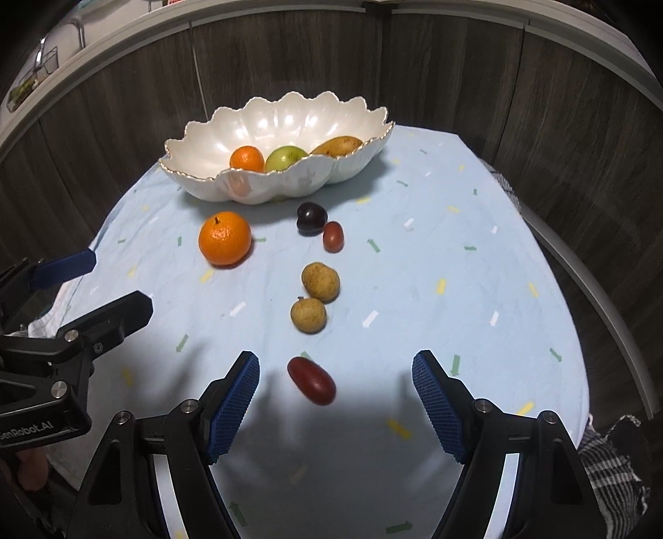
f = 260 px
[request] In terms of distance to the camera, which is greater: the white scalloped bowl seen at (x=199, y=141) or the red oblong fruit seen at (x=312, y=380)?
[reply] white scalloped bowl
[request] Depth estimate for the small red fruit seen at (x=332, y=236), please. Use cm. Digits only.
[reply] 20
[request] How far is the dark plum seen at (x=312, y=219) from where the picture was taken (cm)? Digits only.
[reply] 21
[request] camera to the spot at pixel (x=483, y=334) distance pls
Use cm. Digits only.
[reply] 16
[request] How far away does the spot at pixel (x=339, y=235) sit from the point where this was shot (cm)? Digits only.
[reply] 20
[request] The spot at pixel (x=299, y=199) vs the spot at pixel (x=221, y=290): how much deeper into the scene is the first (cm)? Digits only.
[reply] 7
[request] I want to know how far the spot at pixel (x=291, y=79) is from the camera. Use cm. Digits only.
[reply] 43
